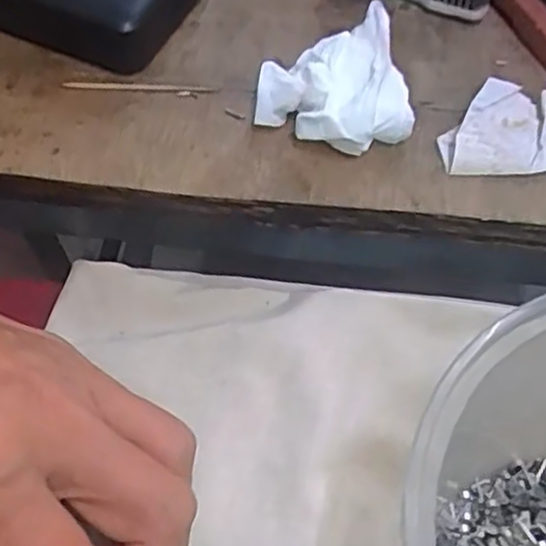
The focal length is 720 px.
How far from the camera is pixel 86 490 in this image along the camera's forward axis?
0.17m

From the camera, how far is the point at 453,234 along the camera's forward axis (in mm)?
258

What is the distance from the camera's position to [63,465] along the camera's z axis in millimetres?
167

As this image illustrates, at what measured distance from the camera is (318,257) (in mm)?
273

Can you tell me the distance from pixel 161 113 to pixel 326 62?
64mm

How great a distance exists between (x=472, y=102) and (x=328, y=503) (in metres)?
0.15

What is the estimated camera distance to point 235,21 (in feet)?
1.00

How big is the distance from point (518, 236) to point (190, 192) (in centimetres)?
11.6

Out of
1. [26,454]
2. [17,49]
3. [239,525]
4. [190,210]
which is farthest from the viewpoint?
[17,49]

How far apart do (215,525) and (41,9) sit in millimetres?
201

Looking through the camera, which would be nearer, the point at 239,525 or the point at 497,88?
the point at 239,525

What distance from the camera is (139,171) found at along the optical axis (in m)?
0.26

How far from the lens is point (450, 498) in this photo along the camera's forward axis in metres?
0.23

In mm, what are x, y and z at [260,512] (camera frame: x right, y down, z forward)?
(-4, 72, 215)

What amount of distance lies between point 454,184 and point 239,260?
0.276 feet

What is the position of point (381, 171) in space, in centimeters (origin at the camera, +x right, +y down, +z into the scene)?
(3.9, -3.7, 26.3)

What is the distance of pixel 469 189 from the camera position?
0.852ft

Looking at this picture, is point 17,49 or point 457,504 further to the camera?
point 17,49

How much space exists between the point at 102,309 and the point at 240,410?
0.07m

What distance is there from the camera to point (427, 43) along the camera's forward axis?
0.988 ft

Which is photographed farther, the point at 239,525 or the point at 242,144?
the point at 242,144

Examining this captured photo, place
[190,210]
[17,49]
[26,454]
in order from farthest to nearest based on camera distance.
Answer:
[17,49]
[190,210]
[26,454]

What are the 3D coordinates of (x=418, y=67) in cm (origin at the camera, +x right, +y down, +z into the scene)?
(5.8, -8.2, 29.5)
